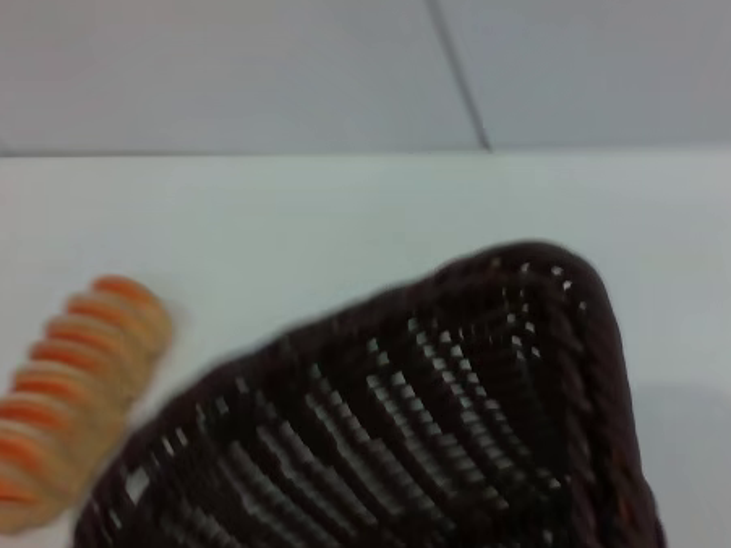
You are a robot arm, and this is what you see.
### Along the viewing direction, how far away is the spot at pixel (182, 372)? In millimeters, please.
About 501 millimeters.

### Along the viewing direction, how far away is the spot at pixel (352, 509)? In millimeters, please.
About 365 millimeters.

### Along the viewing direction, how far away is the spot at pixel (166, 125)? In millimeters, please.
About 638 millimeters.

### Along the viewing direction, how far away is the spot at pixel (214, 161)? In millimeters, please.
About 638 millimeters.

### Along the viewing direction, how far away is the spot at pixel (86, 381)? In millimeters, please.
About 468 millimeters.

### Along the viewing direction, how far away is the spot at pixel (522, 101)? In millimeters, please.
About 497 millimeters.

